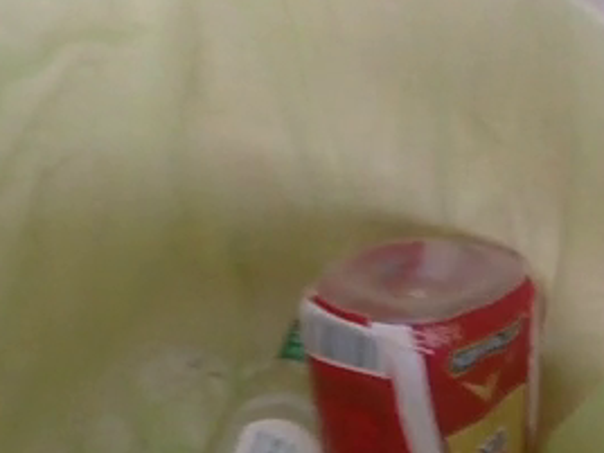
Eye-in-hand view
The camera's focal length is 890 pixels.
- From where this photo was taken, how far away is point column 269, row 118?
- about 28.7 cm
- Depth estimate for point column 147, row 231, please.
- about 33.8 cm
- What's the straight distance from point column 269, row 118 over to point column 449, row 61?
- about 7.1 cm
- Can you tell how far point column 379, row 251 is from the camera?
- about 30.8 cm
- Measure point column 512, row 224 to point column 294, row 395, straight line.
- about 11.7 cm
